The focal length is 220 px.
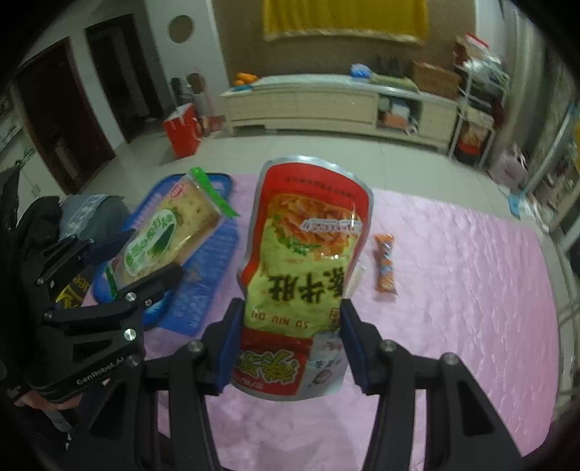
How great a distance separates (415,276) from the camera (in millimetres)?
331

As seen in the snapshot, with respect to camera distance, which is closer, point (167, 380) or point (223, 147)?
point (167, 380)

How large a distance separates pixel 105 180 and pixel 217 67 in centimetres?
164.3

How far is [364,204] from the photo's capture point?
0.417 ft

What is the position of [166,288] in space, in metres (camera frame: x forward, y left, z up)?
(0.133, 0.085, -0.029)

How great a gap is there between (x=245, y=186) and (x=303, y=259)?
0.442 metres

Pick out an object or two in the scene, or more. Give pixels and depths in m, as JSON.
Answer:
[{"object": "cracker packet", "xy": [163, 236], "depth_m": 0.143}, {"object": "basket", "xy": [203, 290], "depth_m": 0.332}, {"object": "red-and-yellow snack pouch", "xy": [308, 254], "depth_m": 0.107}]

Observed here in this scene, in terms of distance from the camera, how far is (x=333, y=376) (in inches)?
4.29

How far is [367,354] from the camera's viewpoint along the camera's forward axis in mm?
73

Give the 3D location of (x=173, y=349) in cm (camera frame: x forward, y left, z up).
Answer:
(29.5, 19.0, -16.8)

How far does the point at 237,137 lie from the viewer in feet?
5.219

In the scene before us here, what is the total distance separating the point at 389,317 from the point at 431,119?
1.490 m

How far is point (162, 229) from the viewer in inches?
5.69

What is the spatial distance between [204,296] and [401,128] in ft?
5.168

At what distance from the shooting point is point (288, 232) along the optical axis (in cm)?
11.1

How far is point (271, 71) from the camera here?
55.12 inches

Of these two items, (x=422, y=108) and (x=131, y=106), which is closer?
(x=422, y=108)

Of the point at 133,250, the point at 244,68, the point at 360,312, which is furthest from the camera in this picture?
the point at 244,68
